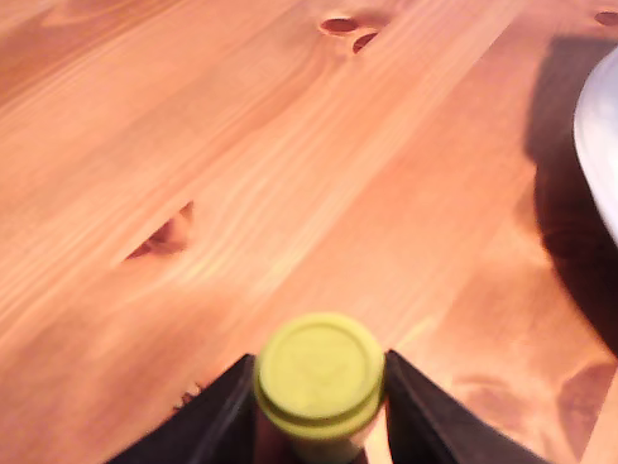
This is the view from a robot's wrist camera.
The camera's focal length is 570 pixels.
Please give distance of the surface at (367, 451) from the green coffee capsule at pixel (319, 381). Round it. Answer in a sentence. I get 4 cm.
please estimate depth for the surface at (33, 120)
Round it. Tell me briefly. 23 cm.
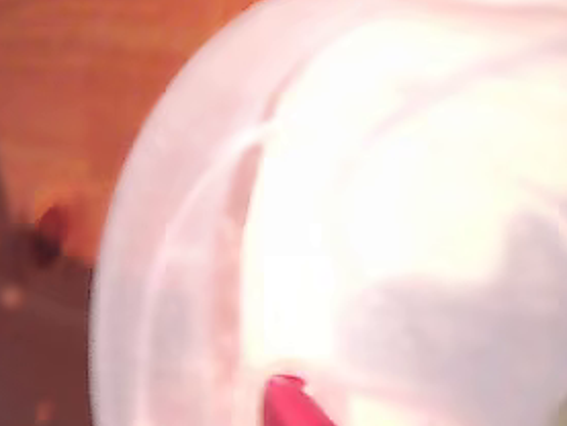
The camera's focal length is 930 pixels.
Please give distance of the surface at (265, 304) from the surface at (7, 357). Round it. Answer in a sentence. I get 16 cm.
please estimate depth for the surface at (265, 304)
Round it. Tell me briefly. 23 cm.
